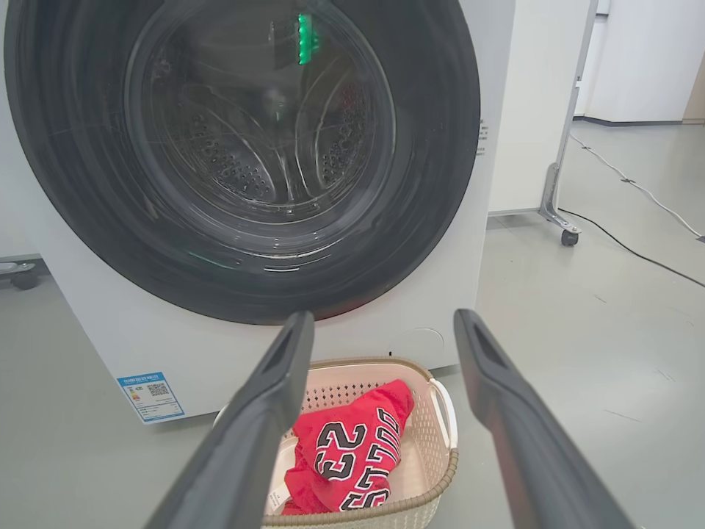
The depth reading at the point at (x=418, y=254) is 47.0 cm.
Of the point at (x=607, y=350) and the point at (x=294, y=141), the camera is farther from the point at (x=607, y=350).
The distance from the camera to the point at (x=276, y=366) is 8.3 cm.
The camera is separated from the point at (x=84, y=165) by 39.4 cm.
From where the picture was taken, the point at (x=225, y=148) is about 47.0 cm away.
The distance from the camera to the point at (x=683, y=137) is 250.5 cm.
